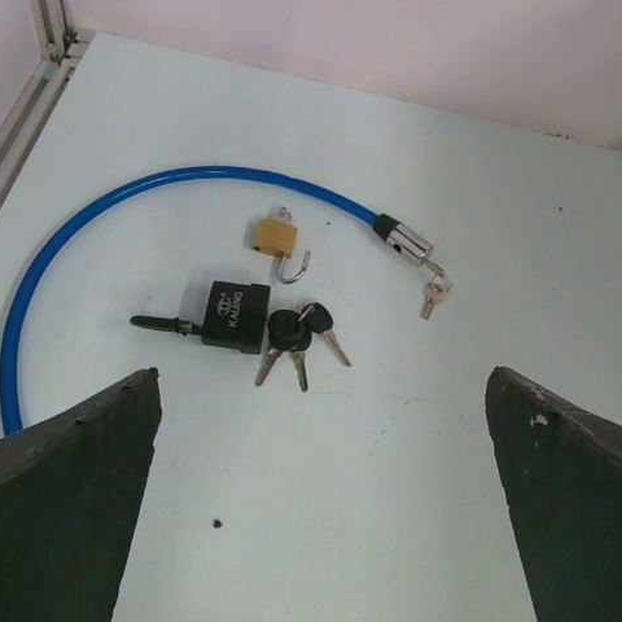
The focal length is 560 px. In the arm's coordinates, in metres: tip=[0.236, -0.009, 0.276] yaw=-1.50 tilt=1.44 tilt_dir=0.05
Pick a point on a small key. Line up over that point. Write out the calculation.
Small key: pixel (432, 292)
Going straight down, the gripper lands at: (252, 554)
Error right in the image: about 0.150 m
Error up in the image: about 0.233 m
Image right, in the arm's axes = (cos(yaw), sin(yaw)) = (cos(-1.50), sin(-1.50)) = (0.071, -0.997)
Image up, in the arm's axes = (-sin(yaw), cos(yaw)) = (0.997, 0.071)
Move = error right * image right + error up * image up = 0.150 * (0.071, -0.997) + 0.233 * (0.997, 0.071) = (0.243, -0.133) m
New position = tip + move = (0.236, -0.009) + (0.243, -0.133) = (0.479, -0.142) m
Distance to move = sqrt(0.243^2 + (-0.133)^2) = 0.277 m
Lined up before the move (within 0.02 m)? 0.277 >= 0.02, so no
